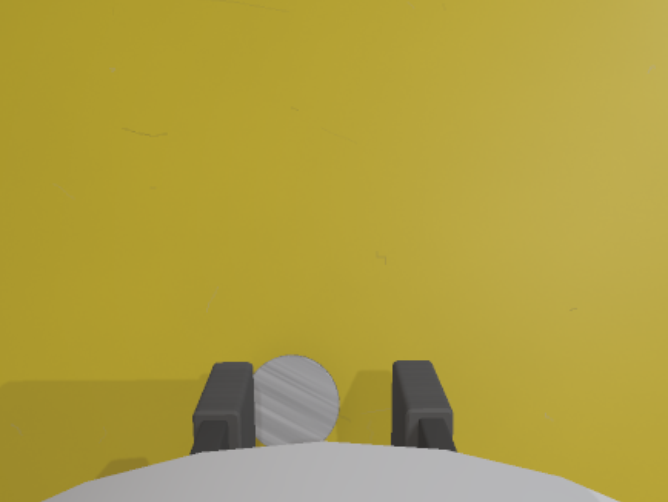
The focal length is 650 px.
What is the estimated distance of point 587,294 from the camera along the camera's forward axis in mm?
153

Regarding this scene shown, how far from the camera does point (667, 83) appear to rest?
0.512 feet

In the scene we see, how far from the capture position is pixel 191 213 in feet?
0.535

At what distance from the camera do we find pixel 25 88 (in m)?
0.171

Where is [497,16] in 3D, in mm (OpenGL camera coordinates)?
(41, 58, -161)

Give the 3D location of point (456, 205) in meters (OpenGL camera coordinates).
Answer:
(0.030, 0.011, -0.157)

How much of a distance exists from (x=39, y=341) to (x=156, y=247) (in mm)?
38

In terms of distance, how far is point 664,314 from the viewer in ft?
0.495

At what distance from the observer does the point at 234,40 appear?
167 mm

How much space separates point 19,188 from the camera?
0.551 ft

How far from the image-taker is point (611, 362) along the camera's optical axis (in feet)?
0.494
